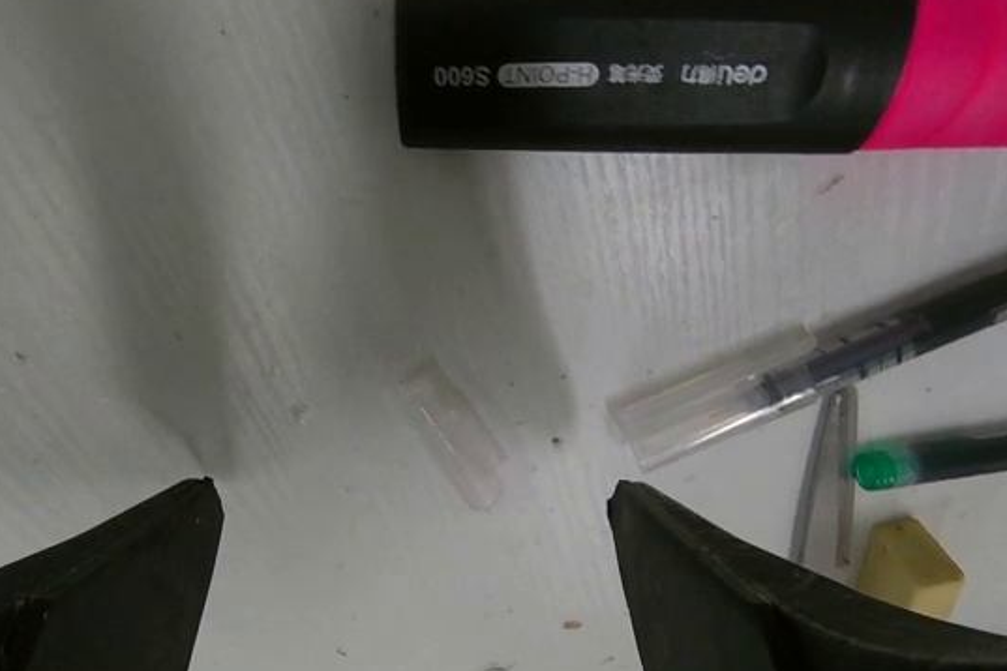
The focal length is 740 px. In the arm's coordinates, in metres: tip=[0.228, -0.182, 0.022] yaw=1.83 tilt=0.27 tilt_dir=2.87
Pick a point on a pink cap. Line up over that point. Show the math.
Pink cap: at (966, 94)
Where the gripper would land: (410, 451)
Offset right in the picture ≈ 0.085 m
Offset up in the picture ≈ 0.074 m
Picture right, in the arm's axes = (cos(yaw), sin(yaw)) = (cos(1.83), sin(1.83)) = (-0.256, 0.967)
Picture up, in the arm's axes = (-sin(yaw), cos(yaw)) = (-0.967, -0.256)
Move = offset right × picture right + offset up × picture up = 0.085 × (-0.256, 0.967) + 0.074 × (-0.967, -0.256) = (-0.093, 0.063) m
Goal = tip + move = (0.228, -0.182) + (-0.093, 0.063) = (0.135, -0.119) m
Distance to move = √((-0.093)² + 0.063²) = 0.112 m
Lined up before the move (within 0.02 m)? 0.112 ≥ 0.02, so no
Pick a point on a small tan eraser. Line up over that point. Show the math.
Small tan eraser: at (908, 572)
Where the gripper would land: (410, 451)
Offset right in the picture ≈ 0.125 m
Offset up in the picture ≈ -0.044 m
Picture right, in the arm's axes = (cos(yaw), sin(yaw)) = (cos(1.83), sin(1.83)) = (-0.256, 0.967)
Picture up, in the arm's axes = (-sin(yaw), cos(yaw)) = (-0.967, -0.256)
Move = offset right × picture right + offset up × picture up = 0.125 × (-0.256, 0.967) + (-0.044) × (-0.967, -0.256) = (0.011, 0.132) m
Goal = tip + move = (0.228, -0.182) + (0.011, 0.132) = (0.239, -0.050) m
Distance to move = √(0.011² + 0.132²) = 0.132 m
Lined up before the move (within 0.02 m)? 0.132 ≥ 0.02, so no
